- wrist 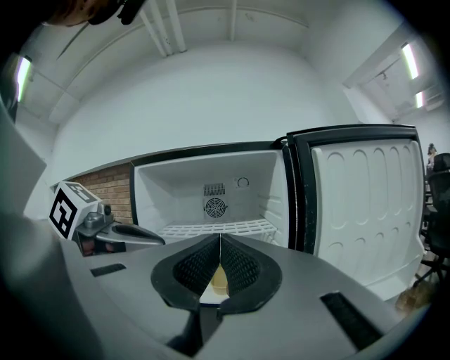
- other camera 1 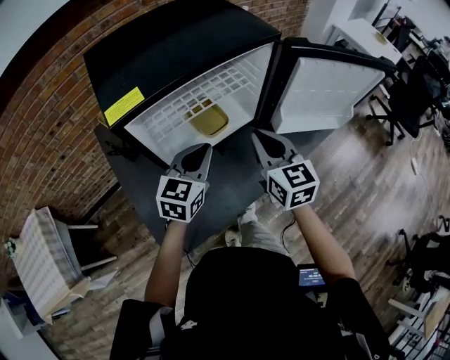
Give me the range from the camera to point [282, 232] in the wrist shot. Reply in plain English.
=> It's about 23.2 centimeters away.
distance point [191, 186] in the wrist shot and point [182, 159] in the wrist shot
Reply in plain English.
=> That's roughly 22.6 centimeters.
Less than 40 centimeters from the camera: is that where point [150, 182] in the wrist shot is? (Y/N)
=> Y
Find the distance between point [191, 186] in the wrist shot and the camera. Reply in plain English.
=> Looks like 44.5 centimeters.
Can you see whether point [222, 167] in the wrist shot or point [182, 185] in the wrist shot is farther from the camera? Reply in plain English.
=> Point [182, 185] in the wrist shot, I'd say.
